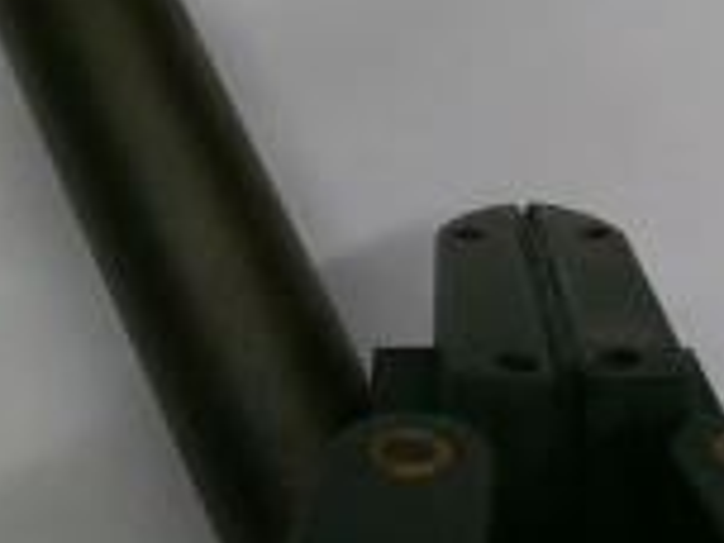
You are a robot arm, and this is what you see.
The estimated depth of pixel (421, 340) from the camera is 11 cm.
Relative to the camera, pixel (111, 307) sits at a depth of 11 cm.
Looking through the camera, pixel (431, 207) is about 12 cm away.
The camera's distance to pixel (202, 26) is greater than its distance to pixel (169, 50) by 2 cm.
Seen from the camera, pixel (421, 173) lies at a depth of 12 cm.
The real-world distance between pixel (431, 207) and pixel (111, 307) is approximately 4 cm.
